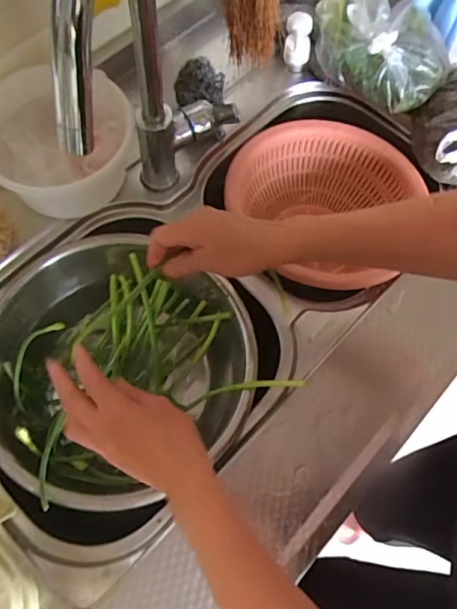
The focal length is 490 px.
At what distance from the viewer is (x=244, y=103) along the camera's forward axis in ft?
2.352

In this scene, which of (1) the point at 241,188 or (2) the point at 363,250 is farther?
(1) the point at 241,188

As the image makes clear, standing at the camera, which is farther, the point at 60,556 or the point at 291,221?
the point at 60,556

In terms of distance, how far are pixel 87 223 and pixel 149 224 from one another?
0.076 meters

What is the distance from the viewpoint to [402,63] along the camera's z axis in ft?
2.072

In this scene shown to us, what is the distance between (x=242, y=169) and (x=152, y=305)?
9.06 inches

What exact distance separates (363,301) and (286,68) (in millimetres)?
357

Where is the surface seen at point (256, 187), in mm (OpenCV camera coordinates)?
(41, -167, 708)

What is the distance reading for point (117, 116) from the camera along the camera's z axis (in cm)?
55.2

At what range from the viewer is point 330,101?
72.8 centimetres

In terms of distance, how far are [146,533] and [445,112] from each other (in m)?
0.619

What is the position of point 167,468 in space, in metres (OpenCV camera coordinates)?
(-0.046, 0.124, 0.373)

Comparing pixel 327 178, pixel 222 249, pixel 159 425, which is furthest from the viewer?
pixel 327 178

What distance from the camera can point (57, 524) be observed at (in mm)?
494

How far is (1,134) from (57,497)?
391 mm

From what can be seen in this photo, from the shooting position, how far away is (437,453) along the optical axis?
652 millimetres

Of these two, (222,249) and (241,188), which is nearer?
(222,249)

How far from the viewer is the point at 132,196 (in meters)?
0.628

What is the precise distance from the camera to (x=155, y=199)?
0.630 meters

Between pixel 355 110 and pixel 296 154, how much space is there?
11.5cm

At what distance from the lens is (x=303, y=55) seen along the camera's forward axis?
26.61 inches

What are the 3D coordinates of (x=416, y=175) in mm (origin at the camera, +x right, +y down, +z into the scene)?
(251, -172, 659)

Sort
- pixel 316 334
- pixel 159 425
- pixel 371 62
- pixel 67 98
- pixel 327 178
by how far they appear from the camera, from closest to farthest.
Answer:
pixel 67 98, pixel 159 425, pixel 316 334, pixel 371 62, pixel 327 178
